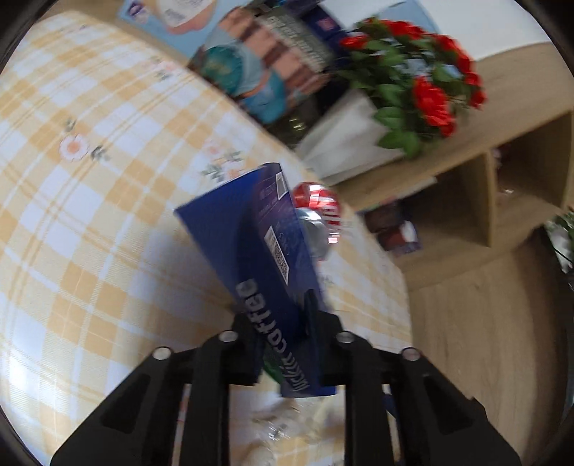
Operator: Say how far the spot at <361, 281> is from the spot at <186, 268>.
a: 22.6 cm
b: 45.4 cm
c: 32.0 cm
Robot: c
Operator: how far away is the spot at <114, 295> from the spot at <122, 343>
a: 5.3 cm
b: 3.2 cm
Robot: b
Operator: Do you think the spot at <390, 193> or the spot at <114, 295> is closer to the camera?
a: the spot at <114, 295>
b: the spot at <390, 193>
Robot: a
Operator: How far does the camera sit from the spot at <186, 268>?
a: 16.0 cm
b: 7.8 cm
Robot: a
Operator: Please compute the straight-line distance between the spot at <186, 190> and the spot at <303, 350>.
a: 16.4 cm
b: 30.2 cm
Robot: a
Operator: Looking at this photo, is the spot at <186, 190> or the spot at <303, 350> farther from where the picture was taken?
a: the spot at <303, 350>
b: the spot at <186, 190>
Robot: b
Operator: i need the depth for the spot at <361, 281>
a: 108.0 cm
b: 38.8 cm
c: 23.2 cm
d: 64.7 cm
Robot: b
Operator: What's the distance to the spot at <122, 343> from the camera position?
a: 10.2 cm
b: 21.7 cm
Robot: a
